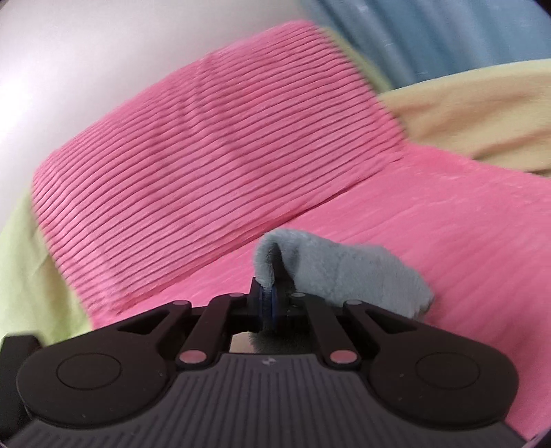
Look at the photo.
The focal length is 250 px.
> what's the gap in depth from the cloth at (344, 272) to the spot at (437, 298)
Approx. 5.8 cm.
> Work out how far the spot at (429, 85) is from the camera's viewpoint.
Approx. 33.8 cm.
> What distance separates the cloth at (344, 272) from the spot at (151, 253)?
Approx. 46.1 cm.
> Answer this for the image: the spot at (460, 224) closer to the camera than the spot at (362, 58)? Reply YES or NO.
YES.
> Report the point-to-point distance between the spot at (429, 85) and the spot at (260, 379).
Approx. 48.5 cm.
